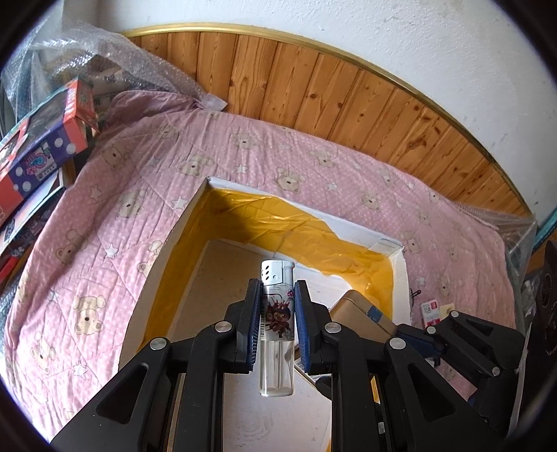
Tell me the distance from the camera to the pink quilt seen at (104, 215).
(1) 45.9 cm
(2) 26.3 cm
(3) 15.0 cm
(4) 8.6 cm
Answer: 2
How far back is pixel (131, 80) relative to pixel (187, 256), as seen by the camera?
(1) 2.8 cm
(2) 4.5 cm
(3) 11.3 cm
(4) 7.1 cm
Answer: 3
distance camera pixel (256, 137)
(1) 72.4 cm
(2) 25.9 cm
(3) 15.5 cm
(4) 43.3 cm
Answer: 4
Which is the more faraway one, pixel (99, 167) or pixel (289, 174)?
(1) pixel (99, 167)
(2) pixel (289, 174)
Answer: 2
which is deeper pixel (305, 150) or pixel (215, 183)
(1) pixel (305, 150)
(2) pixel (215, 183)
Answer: 1
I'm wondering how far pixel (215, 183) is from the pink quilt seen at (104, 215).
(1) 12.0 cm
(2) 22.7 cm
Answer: 2
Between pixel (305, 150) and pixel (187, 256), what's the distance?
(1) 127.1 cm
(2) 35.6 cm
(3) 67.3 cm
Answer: 2
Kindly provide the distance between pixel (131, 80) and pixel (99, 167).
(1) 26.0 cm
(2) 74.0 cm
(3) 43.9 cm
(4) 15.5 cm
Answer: 1
